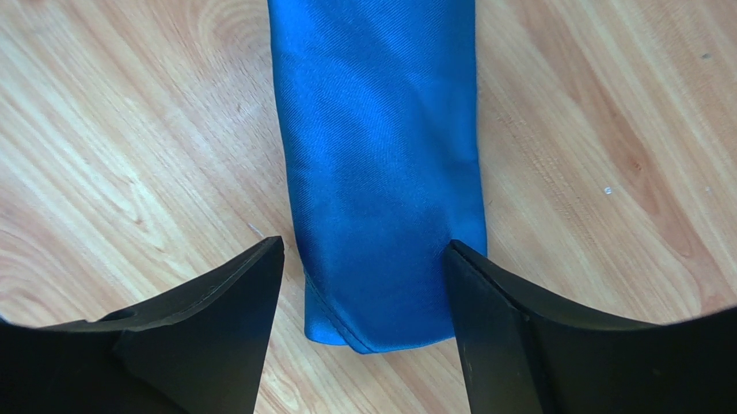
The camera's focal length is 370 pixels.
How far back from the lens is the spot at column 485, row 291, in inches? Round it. It's 4 in away.
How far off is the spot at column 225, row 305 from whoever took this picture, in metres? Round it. Around 0.09 m.
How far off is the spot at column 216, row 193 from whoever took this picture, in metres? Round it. It's roughly 0.16 m from the lens.
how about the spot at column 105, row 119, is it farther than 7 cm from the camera yes
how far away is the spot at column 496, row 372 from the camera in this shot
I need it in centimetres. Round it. Estimated at 9 cm.
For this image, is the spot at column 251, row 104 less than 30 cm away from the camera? yes
